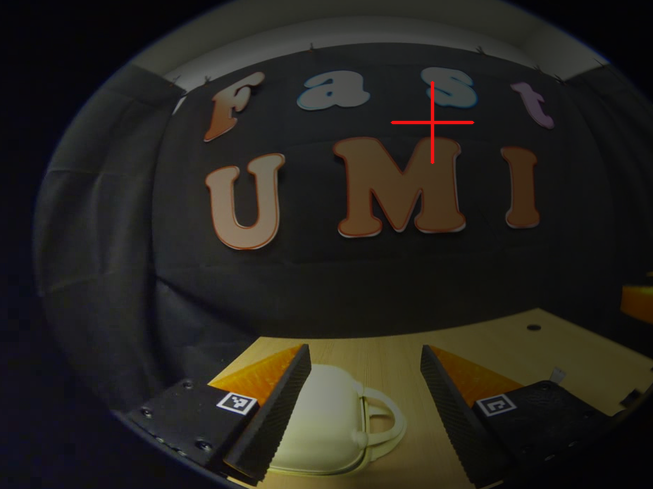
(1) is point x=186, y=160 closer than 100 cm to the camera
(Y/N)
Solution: Y
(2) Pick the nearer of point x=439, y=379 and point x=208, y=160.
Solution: point x=439, y=379
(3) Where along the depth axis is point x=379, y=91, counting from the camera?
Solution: roughly 53.2 cm
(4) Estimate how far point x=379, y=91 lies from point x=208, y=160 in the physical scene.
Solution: roughly 61.4 cm
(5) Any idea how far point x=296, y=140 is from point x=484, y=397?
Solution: roughly 71.0 cm
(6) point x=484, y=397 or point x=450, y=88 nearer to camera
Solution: point x=484, y=397
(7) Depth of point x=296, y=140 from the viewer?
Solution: roughly 60.1 cm
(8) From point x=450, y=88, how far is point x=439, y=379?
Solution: roughly 81.0 cm
